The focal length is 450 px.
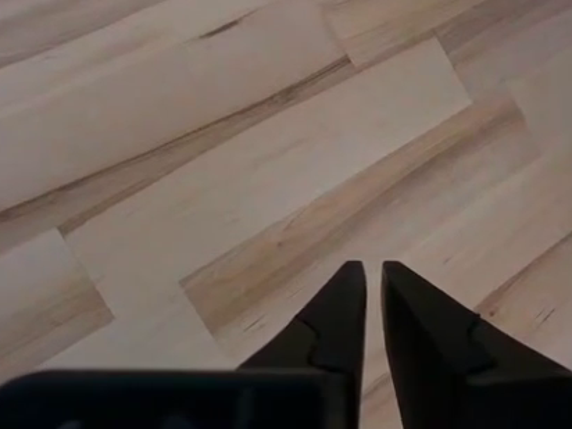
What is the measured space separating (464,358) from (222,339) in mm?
169

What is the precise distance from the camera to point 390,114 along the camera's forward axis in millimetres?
227

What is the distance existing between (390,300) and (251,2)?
0.579ft

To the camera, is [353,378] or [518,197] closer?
[353,378]

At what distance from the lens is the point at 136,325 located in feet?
0.681

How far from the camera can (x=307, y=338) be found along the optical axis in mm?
67

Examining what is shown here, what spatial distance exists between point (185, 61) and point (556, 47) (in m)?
0.208

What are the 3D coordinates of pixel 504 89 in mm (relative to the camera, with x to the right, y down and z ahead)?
(122, -70, 239)

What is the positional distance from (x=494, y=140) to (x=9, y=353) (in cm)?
25.3

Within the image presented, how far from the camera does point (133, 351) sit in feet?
0.682

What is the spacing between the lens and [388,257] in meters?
0.226

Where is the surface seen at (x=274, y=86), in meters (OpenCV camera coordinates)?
(-0.005, -0.061, 0.216)

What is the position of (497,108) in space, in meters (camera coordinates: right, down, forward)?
(0.118, -0.059, 0.238)

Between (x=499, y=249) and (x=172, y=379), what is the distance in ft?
0.783

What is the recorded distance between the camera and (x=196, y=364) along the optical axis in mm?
212

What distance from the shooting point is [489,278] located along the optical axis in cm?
23.8

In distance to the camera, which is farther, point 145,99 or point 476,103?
point 476,103

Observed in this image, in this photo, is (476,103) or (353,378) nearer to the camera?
(353,378)

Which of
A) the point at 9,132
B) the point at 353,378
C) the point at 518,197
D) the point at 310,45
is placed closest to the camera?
the point at 353,378

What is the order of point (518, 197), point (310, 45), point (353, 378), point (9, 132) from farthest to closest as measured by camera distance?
point (518, 197)
point (310, 45)
point (9, 132)
point (353, 378)

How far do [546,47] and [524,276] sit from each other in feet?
0.438

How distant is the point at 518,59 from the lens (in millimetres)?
241

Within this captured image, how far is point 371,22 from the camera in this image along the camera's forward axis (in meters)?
0.225
